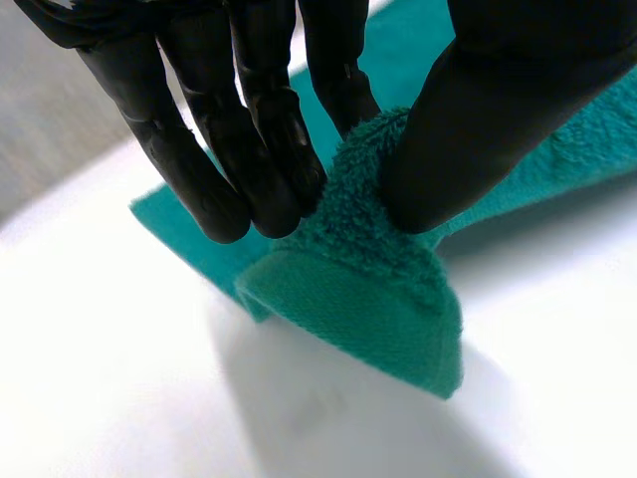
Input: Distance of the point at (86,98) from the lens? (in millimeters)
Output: 549 mm
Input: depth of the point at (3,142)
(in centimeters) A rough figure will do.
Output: 53 cm
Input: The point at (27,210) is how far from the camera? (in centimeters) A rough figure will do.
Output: 57 cm
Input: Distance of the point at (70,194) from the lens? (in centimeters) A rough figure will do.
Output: 53 cm
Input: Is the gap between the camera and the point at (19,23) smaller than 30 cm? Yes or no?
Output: No
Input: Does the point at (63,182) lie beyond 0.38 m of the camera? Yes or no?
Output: Yes
